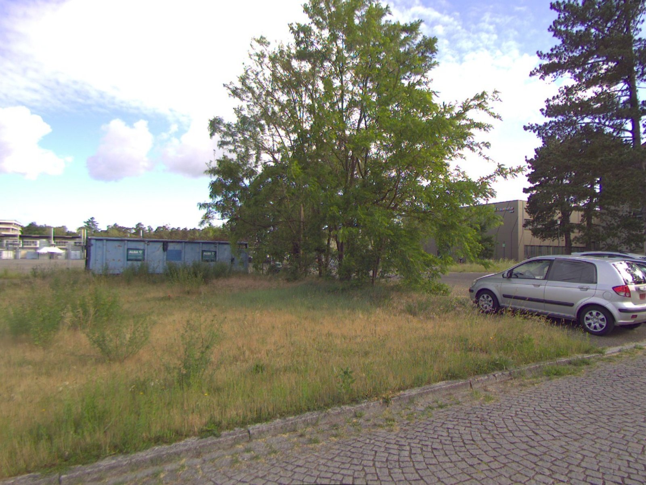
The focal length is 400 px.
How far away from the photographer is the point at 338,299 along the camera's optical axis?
33.6 feet

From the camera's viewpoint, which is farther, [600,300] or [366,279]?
[366,279]

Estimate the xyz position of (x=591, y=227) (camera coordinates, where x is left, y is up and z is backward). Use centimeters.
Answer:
(-3139, 167, -4583)

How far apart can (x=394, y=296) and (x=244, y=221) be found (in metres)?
6.75

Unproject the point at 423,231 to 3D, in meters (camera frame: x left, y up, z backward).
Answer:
(-3.44, 0.37, -13.51)

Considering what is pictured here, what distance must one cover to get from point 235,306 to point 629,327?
8.56 m

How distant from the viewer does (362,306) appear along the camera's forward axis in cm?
960

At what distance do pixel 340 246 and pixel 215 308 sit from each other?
6226 millimetres

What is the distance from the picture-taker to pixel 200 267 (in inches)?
594

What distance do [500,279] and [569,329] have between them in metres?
2.36

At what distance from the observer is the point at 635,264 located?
8154mm

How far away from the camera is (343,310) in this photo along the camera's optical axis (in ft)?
30.4

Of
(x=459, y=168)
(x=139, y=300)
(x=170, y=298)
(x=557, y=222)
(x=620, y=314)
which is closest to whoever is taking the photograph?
(x=620, y=314)

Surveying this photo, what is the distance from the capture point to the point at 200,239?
58.6 ft

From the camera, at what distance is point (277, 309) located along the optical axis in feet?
30.2

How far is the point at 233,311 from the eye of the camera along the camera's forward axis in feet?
29.5

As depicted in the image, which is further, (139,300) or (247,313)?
(139,300)

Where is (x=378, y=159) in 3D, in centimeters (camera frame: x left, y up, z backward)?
(-150, 215, -1074)

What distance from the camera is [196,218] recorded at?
13985 mm

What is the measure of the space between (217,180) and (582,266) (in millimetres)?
11402

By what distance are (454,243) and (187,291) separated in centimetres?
785

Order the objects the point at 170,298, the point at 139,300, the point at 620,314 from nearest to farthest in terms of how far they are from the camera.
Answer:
the point at 620,314 → the point at 139,300 → the point at 170,298

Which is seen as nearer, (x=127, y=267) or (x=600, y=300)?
(x=600, y=300)
